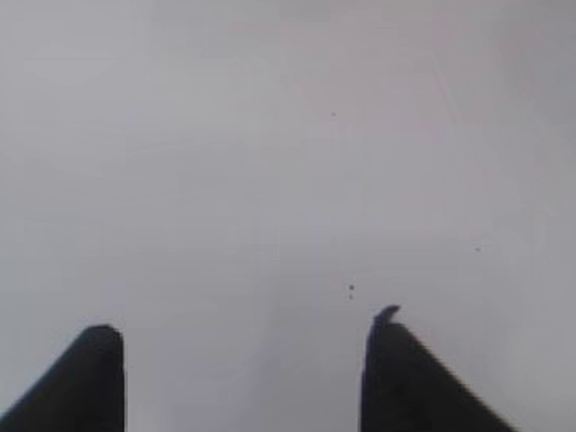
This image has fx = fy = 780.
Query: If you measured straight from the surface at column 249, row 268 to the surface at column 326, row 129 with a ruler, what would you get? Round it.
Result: 6 cm.
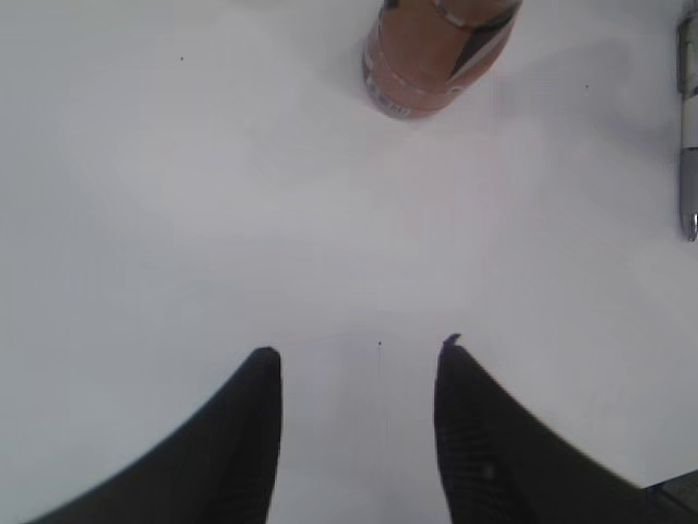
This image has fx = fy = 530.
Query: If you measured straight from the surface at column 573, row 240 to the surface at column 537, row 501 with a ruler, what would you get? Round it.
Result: 28 cm.
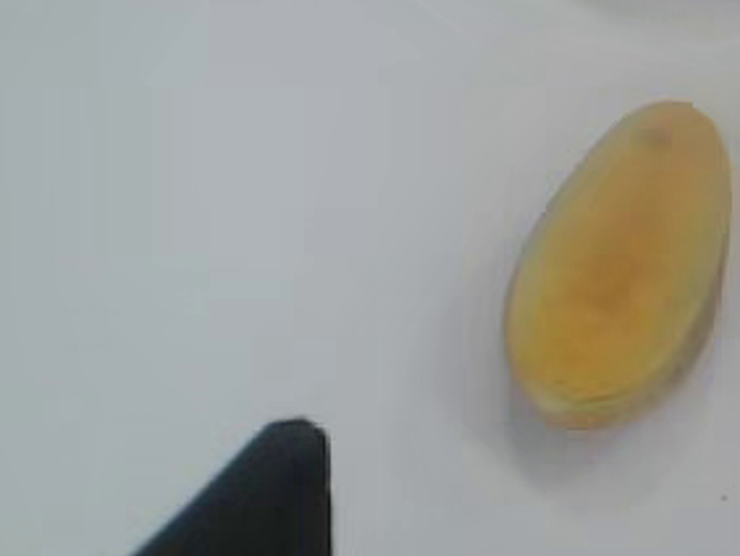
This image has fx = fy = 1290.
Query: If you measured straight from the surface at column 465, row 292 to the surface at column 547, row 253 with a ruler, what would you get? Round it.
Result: 7 cm.
